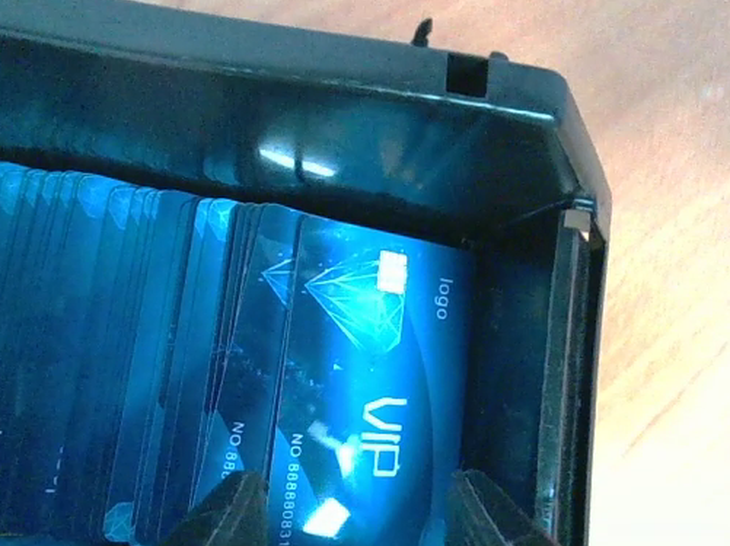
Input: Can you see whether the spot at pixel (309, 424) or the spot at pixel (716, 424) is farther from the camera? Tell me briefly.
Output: The farther one is the spot at pixel (716, 424).
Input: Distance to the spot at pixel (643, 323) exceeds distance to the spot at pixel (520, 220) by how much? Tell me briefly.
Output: Depth difference is 4.0 centimeters.
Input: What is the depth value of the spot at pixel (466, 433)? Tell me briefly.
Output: The camera is 14.3 centimeters from the spot at pixel (466, 433).
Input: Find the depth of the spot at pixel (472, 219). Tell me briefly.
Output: Looks like 14.4 centimeters.
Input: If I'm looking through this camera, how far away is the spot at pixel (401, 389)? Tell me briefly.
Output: The camera is 14.2 centimeters from the spot at pixel (401, 389).
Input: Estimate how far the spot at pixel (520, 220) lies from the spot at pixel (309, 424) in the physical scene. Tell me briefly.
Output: 7.0 centimeters
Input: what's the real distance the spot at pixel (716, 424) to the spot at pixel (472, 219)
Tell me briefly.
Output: My estimate is 10.7 centimeters.
